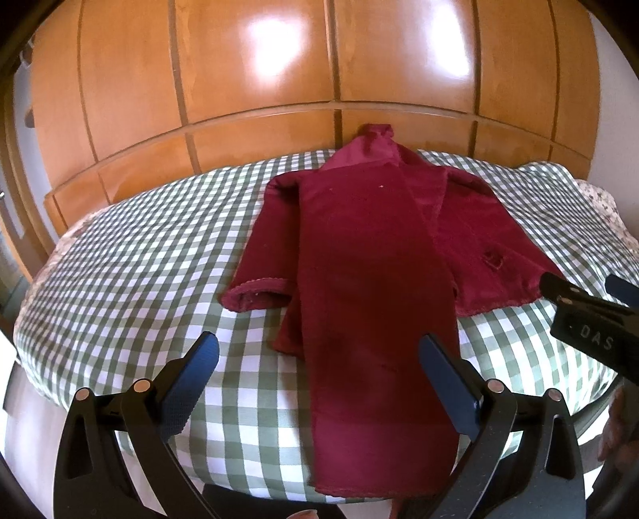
Operator: At which pixel can you see the green-and-white checked bed cover, and how far away, in cm?
Robot: x=132, y=272, 31.1 centimeters
Operator: depth of the tall glossy wooden panel wall at x=320, y=80
Robot: approx. 47.0 centimeters
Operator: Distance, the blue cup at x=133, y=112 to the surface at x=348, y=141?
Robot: can't see any blue cup
Operator: Can you see the dark red garment? True or false?
Robot: true
